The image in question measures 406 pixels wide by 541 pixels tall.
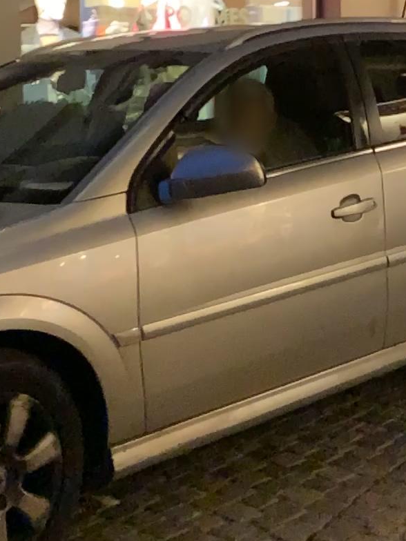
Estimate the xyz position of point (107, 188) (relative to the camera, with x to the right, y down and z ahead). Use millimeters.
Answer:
(-258, -223, 2971)

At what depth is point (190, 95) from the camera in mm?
3203

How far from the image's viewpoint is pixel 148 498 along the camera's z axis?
3316 millimetres

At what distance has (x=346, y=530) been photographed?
10.1ft

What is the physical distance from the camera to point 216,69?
3305 millimetres

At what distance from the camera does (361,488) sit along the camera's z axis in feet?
11.0

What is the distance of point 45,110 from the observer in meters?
3.48

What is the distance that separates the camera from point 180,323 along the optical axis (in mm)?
3089

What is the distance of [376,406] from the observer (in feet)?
13.5

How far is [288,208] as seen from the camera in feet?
10.9

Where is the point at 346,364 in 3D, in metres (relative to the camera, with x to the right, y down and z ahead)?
(0.47, 0.31, 3.65)
